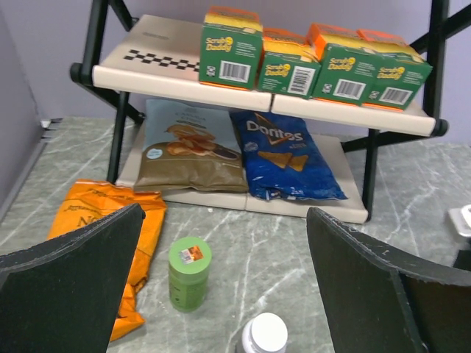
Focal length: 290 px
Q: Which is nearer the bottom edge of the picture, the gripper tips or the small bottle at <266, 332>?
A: The small bottle at <266, 332>
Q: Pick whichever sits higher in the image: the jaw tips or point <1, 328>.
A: The jaw tips
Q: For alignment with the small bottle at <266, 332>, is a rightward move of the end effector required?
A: Yes
